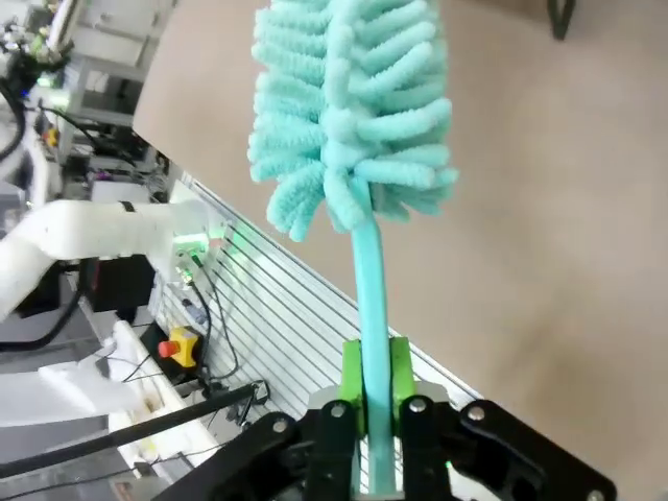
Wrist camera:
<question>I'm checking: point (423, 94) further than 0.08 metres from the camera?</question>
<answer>yep</answer>
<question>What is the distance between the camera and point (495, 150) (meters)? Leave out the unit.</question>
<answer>0.343</answer>
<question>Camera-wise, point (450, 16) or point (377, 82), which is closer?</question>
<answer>point (377, 82)</answer>
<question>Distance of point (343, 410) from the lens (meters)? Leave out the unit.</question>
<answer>0.106</answer>
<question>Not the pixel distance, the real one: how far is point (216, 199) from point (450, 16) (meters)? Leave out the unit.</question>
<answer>0.615</answer>
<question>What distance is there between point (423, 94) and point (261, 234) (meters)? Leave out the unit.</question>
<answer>0.640</answer>
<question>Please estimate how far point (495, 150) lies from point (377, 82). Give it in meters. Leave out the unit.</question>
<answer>0.288</answer>
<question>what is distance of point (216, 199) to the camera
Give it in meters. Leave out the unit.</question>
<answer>0.811</answer>
